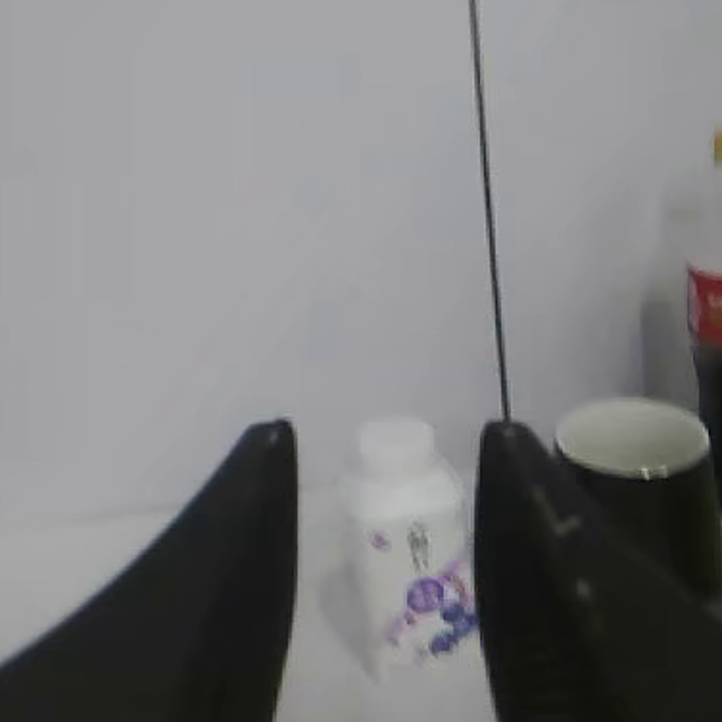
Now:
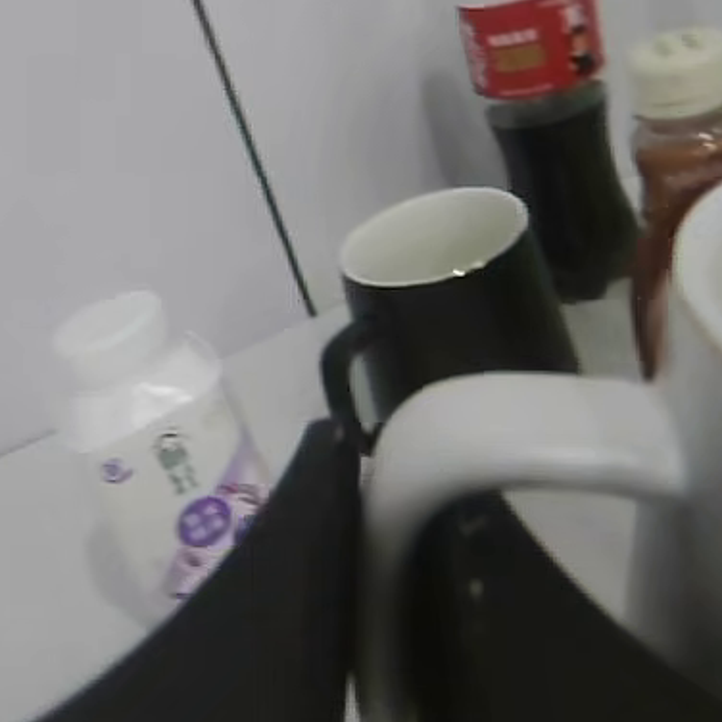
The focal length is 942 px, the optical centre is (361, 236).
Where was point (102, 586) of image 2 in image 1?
[327, 621]
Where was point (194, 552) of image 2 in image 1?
[413, 614]
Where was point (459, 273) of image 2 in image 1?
[646, 473]
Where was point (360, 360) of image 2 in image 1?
hidden
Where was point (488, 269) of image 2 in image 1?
[670, 481]
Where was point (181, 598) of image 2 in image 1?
[393, 643]
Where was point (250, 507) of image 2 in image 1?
[455, 595]
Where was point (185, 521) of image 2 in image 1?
[413, 590]
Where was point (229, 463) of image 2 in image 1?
[453, 559]
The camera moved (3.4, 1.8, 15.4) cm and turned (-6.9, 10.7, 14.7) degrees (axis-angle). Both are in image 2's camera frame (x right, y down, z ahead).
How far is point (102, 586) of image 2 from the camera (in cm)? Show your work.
In image 1: (327, 621)
Lens distortion: small
Corrected for the turn = (327, 621) rotated by (6.9, -10.7, -14.7) degrees = (238, 518)
Disparity in x = 238 - 102 = 136 px
Pixels from centre = 238 - 361 = -123 px
Depth = (focal length * move right - pixels from centre * move ahead) / disparity = (942 * 3.4 - (-123) * 15.4) / 136 = (3202.8 - (-1894.2)) / 136 = 5097 / 136 = 37.5 cm
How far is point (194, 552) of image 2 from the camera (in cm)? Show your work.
In image 1: (413, 614)
Lens distortion: small
Corrected for the turn = (413, 614) rotated by (6.9, -10.7, -14.7) degrees = (316, 486)
Disparity in x = 316 - 194 = 122 px
Pixels from centre = 316 - 361 = -45 px
Depth = (focal length * move right - pixels from centre * move ahead) / disparity = (942 * 3.4 - (-45) * 15.4) / 122 = (3202.8 - (-693)) / 122 = 3895.8 / 122 = 31.9 cm
